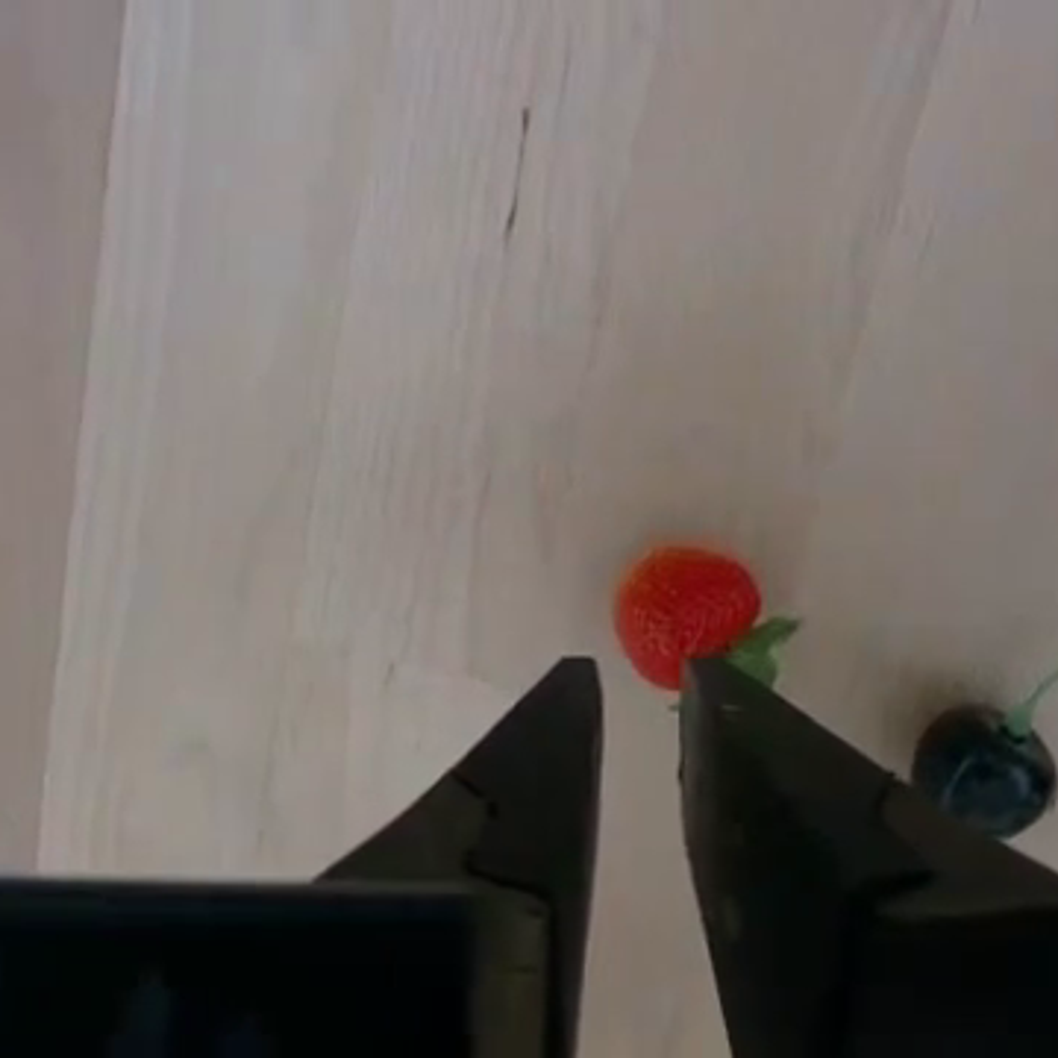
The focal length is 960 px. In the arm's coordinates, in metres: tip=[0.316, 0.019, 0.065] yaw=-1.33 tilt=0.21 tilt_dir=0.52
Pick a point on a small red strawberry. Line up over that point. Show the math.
Small red strawberry: pixel (686, 612)
Where the gripper would land: (624, 590)
Offset right in the picture ≈ 0.011 m
Offset up in the picture ≈ -0.003 m
Picture right, in the arm's axes = (cos(yaw), sin(yaw)) = (cos(-1.33), sin(-1.33)) = (0.238, -0.971)
Picture up, in the arm's axes = (-sin(yaw), cos(yaw)) = (0.971, 0.238)
Move = offset right * picture right + offset up * picture up = 0.011 * (0.238, -0.971) + (-0.003) * (0.971, 0.238) = (0.000, -0.011) m
Target = tip + move = (0.316, 0.019) + (0.000, -0.011) = (0.316, 0.008) m
Length of the move = sqrt(0.000^2 + (-0.011)^2) = 0.011 m
Lined up before the move (within 0.02 m)? 0.011 < 0.02, so yes
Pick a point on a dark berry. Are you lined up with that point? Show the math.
Dark berry: pixel (985, 768)
Where the gripper would land: (624, 590)
Offset right in the picture ≈ 0.063 m
Offset up in the picture ≈ -0.029 m
Picture right, in the arm's axes = (cos(yaw), sin(yaw)) = (cos(-1.33), sin(-1.33)) = (0.238, -0.971)
Picture up, in the arm's axes = (-sin(yaw), cos(yaw)) = (0.971, 0.238)
Move = offset right * picture right + offset up * picture up = 0.063 * (0.238, -0.971) + (-0.029) * (0.971, 0.238) = (-0.013, -0.068) m
Target = tip + move = (0.316, 0.019) + (-0.013, -0.068) = (0.303, -0.049) m
Length of the move = sqrt((-0.013)^2 + (-0.068)^2) = 0.069 m
Lined up (within 0.02 m)? 0.069 >= 0.02, so no
